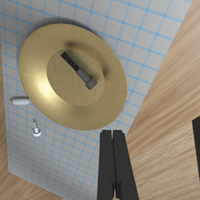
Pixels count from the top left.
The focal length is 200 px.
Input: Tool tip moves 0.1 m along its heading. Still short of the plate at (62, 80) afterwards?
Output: Yes
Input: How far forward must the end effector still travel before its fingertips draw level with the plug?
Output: 0.174 m or so.
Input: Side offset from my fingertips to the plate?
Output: I'd say 0.064 m to the left.
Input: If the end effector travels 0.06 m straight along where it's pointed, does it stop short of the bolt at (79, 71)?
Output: Yes
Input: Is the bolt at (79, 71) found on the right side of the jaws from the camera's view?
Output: No
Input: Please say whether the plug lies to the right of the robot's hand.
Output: No
